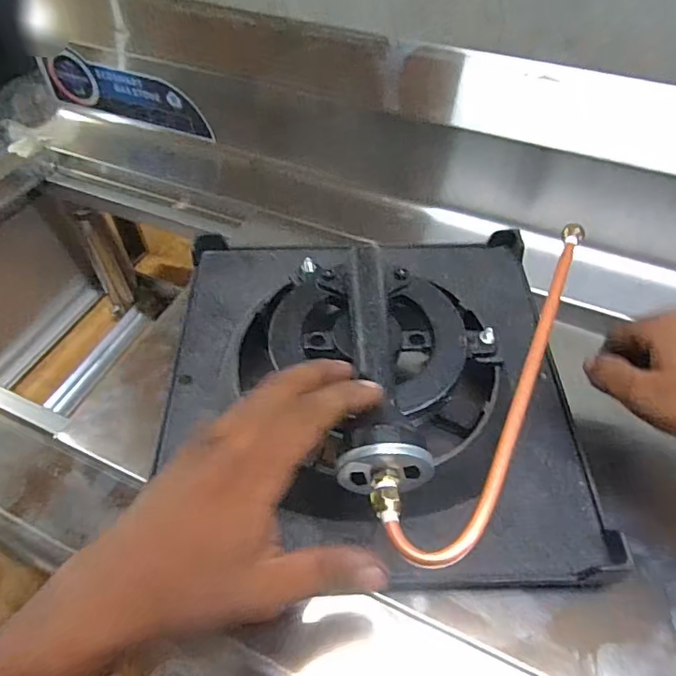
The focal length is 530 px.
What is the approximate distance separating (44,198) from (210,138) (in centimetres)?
26.6

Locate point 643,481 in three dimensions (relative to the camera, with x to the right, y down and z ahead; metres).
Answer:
(0.212, 0.100, 0.366)

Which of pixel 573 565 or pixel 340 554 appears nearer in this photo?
pixel 340 554

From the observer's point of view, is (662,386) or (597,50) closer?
(662,386)

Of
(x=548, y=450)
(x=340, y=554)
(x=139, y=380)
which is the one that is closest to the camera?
(x=340, y=554)

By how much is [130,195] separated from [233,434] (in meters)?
0.457

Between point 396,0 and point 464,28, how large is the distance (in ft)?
0.477

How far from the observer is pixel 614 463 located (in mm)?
381

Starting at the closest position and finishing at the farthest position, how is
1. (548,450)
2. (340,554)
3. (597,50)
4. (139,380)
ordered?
(340,554) → (548,450) → (139,380) → (597,50)

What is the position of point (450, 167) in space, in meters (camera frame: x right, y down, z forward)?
(0.127, -0.192, 0.592)

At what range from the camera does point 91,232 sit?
0.738 m

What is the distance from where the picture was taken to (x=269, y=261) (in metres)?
0.487

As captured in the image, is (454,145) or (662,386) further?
(454,145)

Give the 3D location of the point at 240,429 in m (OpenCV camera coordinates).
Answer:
(-0.047, 0.044, 0.254)

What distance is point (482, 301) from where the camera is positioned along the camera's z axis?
17.98 inches

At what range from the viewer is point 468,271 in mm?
478

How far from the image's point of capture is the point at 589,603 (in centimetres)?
32.4

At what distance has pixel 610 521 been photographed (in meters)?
0.351

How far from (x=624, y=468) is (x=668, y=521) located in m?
0.042

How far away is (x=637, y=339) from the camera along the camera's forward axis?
325 mm

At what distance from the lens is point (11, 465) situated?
0.376 m

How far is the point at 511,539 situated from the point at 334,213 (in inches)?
14.08

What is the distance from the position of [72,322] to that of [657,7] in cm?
112.4
